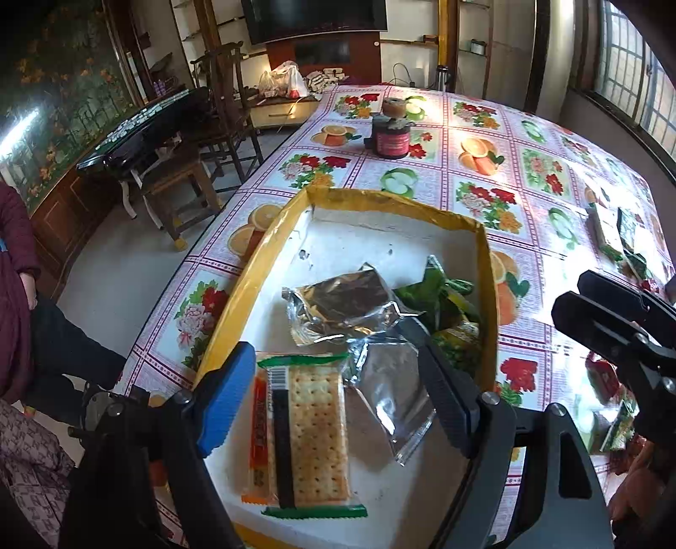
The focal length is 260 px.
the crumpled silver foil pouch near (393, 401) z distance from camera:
0.150 metres
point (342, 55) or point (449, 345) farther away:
Point (342, 55)
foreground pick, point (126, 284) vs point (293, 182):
Point (293, 182)
